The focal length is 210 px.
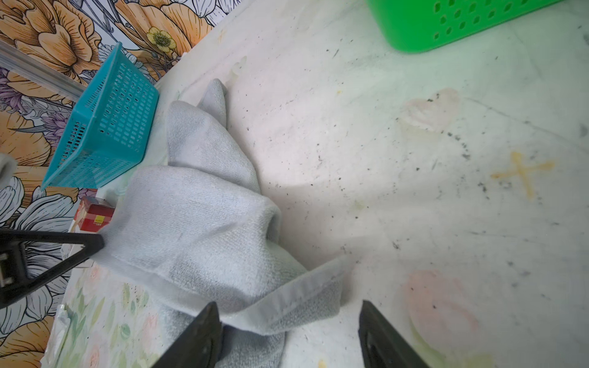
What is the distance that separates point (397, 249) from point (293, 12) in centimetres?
32.2

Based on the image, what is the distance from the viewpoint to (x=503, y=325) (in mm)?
108

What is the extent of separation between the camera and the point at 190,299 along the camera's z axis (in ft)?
0.531

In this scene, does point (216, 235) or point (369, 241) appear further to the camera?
point (216, 235)

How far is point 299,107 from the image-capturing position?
0.235 m

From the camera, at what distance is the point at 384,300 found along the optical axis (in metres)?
0.140

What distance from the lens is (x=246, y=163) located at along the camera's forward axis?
9.31 inches

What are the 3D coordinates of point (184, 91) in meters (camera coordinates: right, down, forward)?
(-0.224, -0.208, 0.442)

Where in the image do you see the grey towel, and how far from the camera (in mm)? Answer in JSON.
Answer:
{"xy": [197, 223], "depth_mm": 222}

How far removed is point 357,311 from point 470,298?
0.066m

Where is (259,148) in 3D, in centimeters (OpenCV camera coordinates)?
(-3.7, -5.4, 25.5)

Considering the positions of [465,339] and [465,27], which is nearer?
[465,339]

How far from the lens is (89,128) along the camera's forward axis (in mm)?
367

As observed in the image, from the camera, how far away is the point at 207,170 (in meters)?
0.248

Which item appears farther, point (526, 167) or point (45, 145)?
point (45, 145)

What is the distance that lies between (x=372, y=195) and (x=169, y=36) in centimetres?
61.6

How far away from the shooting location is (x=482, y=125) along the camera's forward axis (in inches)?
5.35

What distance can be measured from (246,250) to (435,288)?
4.99 inches
